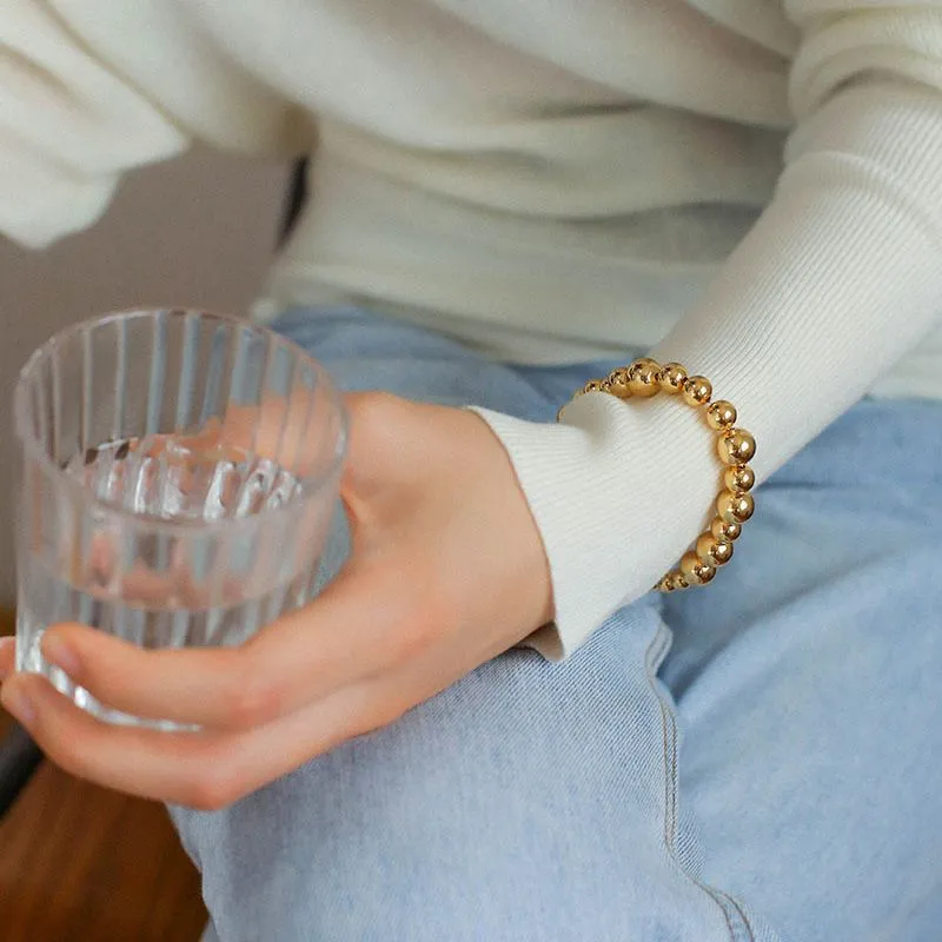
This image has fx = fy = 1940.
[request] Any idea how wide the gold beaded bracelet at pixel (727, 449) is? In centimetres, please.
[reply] 6 cm
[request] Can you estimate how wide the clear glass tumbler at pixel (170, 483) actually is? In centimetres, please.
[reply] 9 cm
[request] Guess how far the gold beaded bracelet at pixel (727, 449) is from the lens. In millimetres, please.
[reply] 562 mm
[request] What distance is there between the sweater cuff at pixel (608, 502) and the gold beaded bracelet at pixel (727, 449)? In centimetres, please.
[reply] 5 cm
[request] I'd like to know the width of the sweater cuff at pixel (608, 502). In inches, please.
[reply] 3 in
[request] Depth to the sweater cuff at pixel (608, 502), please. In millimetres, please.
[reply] 540 mm
